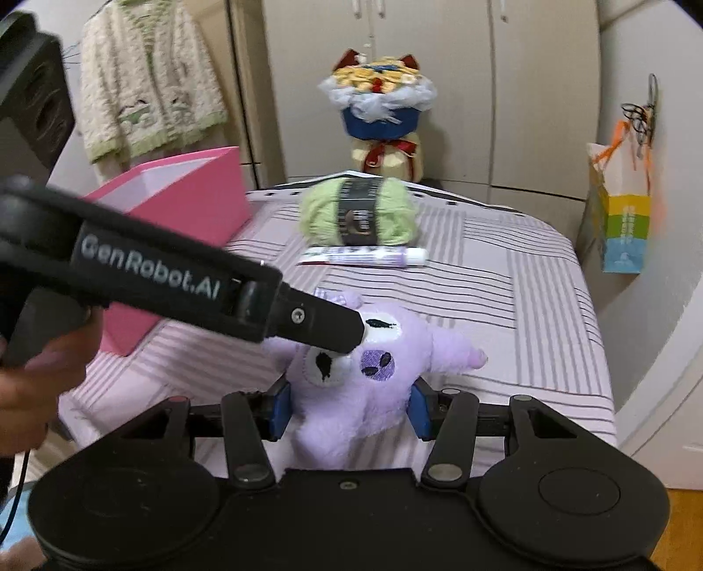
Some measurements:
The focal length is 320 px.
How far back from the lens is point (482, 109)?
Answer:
78.8cm
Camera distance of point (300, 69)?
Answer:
85.3cm
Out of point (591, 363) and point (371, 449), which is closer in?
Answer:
point (371, 449)
